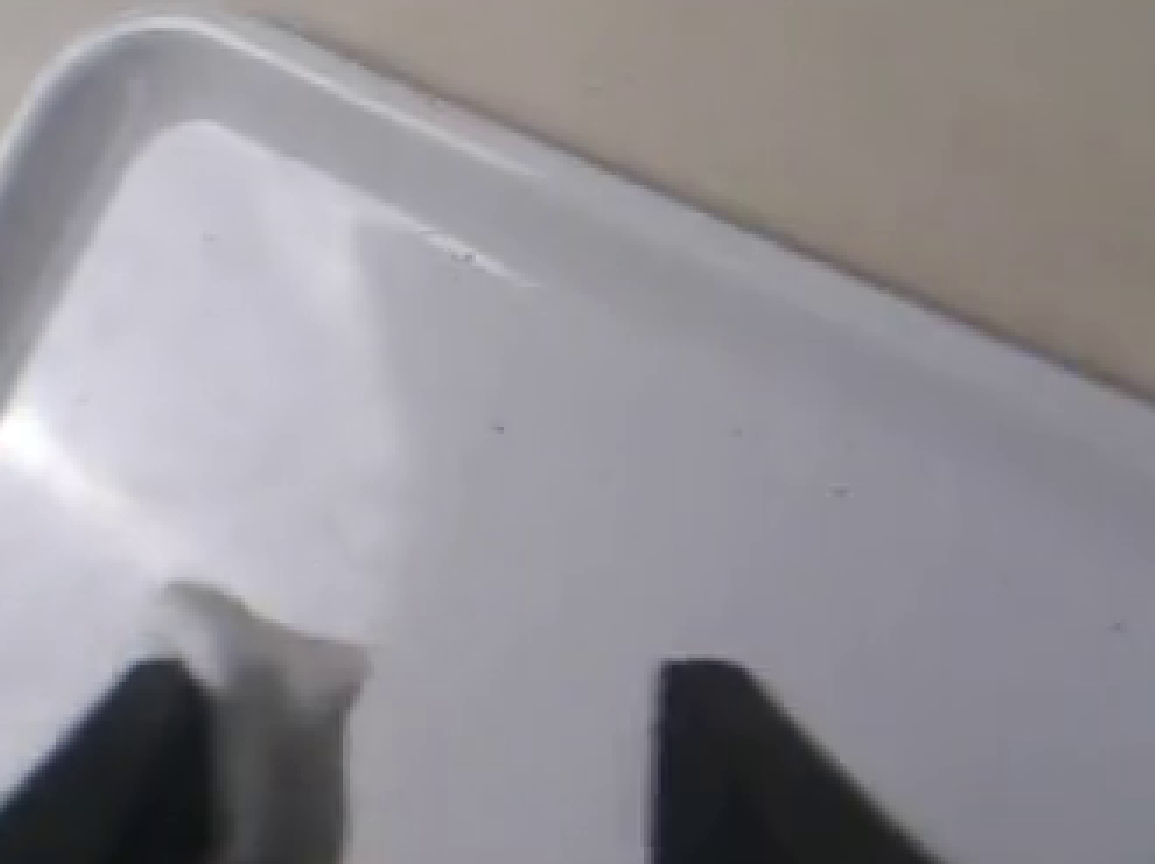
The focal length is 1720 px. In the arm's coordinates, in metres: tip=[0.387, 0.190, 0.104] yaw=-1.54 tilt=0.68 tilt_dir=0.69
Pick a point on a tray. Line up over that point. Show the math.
Tray: at (904, 613)
Where the gripper would land: (818, 713)
Offset right in the picture ≈ 0.011 m
Offset up in the picture ≈ 0.014 m
Picture right, in the arm's axes = (cos(yaw), sin(yaw)) = (cos(-1.54), sin(-1.54)) = (0.031, -1.000)
Picture up, in the arm's axes = (-sin(yaw), cos(yaw)) = (1.000, 0.031)
Move = offset right · picture right + offset up · picture up = 0.011 · (0.031, -1.000) + 0.014 · (1.000, 0.031) = (0.014, -0.011) m
New position = tip + move = (0.387, 0.190) + (0.014, -0.011) = (0.401, 0.179) m
Length of the move = √(0.014² + (-0.011)²) = 0.018 m
Lined up before moving (within 0.02 m)? 0.018 < 0.02, so yes
